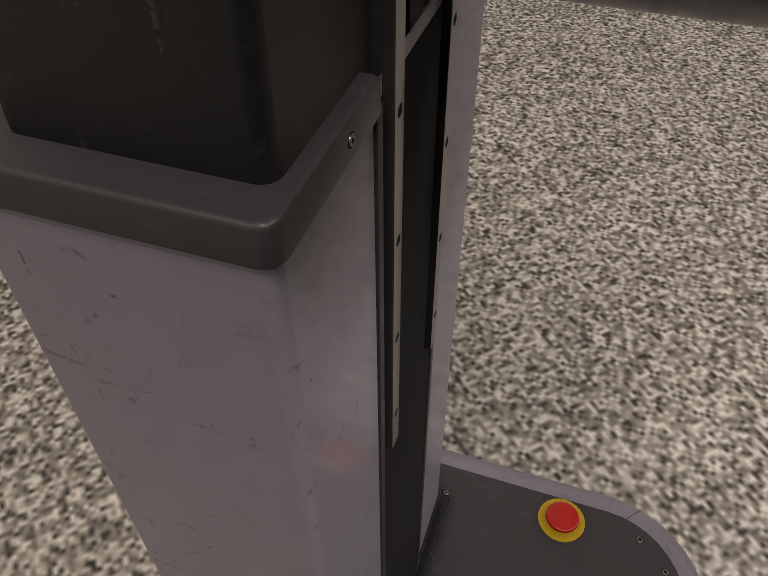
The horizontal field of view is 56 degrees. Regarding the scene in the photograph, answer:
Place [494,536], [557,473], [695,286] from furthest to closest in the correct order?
1. [695,286]
2. [557,473]
3. [494,536]

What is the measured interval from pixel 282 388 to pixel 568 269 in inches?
47.38

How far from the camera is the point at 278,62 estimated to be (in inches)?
6.79

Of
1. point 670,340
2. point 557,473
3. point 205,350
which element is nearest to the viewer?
point 205,350

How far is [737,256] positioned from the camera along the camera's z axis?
1391 millimetres

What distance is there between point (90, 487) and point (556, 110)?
132.0 cm

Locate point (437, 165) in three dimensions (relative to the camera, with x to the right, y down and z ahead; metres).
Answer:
(0.026, -0.059, 0.348)

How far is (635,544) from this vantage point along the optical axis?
72.8 cm

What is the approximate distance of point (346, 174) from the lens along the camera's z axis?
227 mm

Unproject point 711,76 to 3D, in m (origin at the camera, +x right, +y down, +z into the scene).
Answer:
(0.848, -0.547, 1.877)

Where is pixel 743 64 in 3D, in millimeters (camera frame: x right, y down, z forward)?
(952, -592, 1921)

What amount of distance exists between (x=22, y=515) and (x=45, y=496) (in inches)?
1.46

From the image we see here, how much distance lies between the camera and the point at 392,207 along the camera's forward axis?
0.905ft

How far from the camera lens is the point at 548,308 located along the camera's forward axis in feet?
4.252

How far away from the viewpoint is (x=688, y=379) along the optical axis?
3.879 feet

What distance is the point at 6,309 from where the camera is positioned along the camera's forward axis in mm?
1299

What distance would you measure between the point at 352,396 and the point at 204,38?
173 millimetres

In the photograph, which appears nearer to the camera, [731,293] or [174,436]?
[174,436]

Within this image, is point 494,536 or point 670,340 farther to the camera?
point 670,340

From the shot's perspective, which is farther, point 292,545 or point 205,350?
point 292,545

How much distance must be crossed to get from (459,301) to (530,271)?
159mm

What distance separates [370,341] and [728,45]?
205.8 centimetres

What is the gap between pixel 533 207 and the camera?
4.917ft
